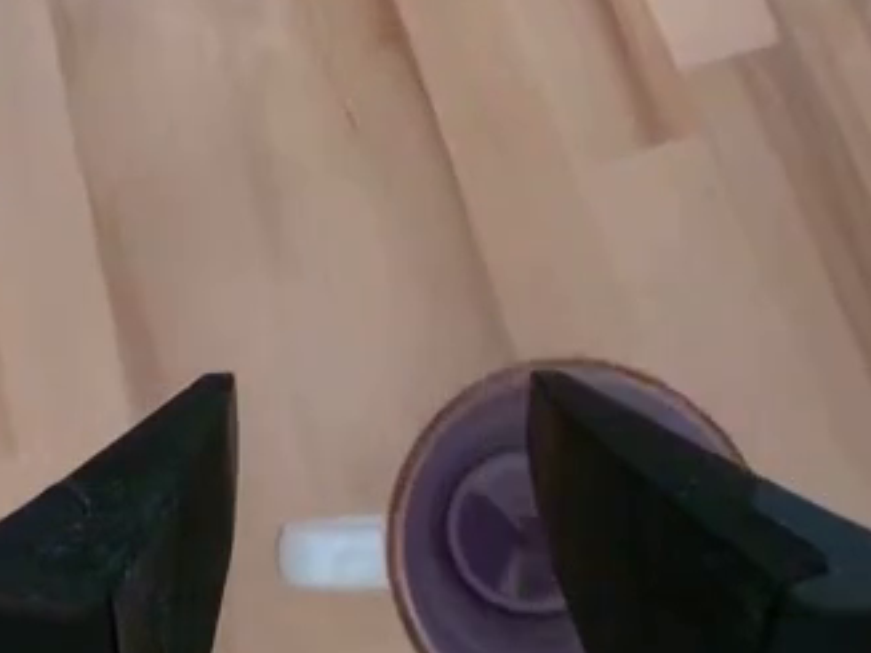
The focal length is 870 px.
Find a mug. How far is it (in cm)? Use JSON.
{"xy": [515, 651], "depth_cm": 20.0}
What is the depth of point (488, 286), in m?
0.315
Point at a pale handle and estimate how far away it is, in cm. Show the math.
Pixel: (331, 547)
Edges: (332, 518), (332, 590)
Span in pixels = 590 - 518 = 72 px
Actual span ≈ 1.8 cm
Depth = focal length × actual span / span in pixels = 870 × 1.8 / 72 = 21.8 cm
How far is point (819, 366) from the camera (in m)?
0.295
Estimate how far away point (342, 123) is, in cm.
33.8
